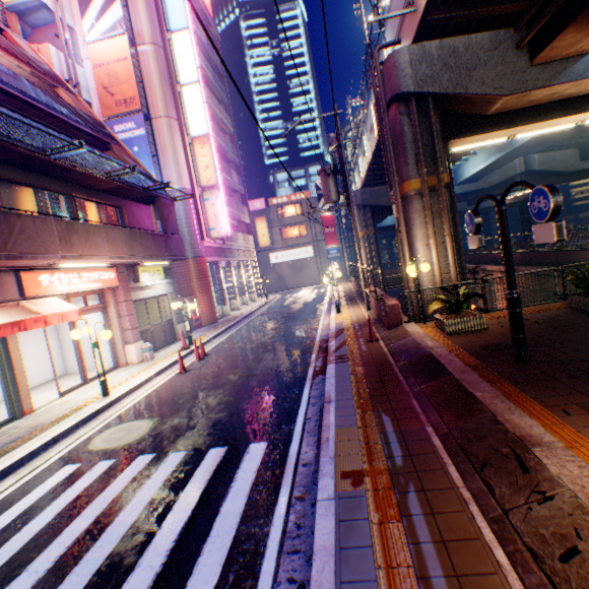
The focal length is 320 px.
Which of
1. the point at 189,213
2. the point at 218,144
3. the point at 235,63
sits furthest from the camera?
the point at 235,63

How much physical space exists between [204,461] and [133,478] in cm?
119

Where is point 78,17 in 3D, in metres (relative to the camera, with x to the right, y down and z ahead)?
(-13.60, -17.47, 20.37)

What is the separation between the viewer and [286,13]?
224ft

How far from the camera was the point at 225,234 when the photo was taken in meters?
22.5

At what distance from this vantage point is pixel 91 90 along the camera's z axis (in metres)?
20.8

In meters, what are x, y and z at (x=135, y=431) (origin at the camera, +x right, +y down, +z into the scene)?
(-3.61, 3.10, 7.56)

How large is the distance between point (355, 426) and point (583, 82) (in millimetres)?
12954

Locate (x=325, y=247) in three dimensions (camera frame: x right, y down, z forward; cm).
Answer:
(438, -667, 4541)

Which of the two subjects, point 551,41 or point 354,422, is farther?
point 551,41

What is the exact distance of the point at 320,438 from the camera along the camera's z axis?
5.74 m

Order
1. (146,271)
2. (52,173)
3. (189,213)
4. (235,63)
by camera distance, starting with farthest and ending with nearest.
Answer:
(235,63), (189,213), (146,271), (52,173)

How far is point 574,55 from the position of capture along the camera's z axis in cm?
985

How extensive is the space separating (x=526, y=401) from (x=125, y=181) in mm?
14149

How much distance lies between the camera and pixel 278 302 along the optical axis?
1205 inches

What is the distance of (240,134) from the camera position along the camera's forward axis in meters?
72.1

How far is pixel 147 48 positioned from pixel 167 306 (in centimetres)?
1639

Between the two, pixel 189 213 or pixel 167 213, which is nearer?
pixel 167 213

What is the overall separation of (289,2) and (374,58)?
78.0 meters

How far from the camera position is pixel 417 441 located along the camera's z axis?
15.7ft

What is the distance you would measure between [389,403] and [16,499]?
21.8 ft

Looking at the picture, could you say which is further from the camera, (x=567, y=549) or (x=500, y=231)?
(x=500, y=231)

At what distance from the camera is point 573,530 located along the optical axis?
2820mm
